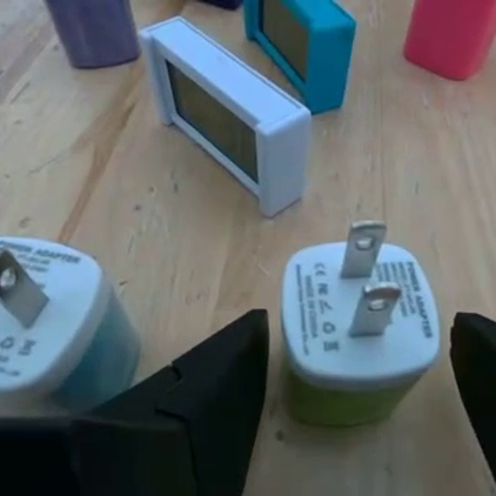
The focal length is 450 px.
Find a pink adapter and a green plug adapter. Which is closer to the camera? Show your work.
Pink adapter: at (458, 35), depth ≈ 17.8 cm
Green plug adapter: at (358, 331), depth ≈ 8.3 cm
Depths: 8.3 < 17.8
Answer: green plug adapter
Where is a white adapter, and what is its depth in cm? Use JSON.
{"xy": [3, 324], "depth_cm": 7.9}
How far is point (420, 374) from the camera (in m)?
0.083
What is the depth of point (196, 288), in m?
0.124
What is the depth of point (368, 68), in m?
0.194
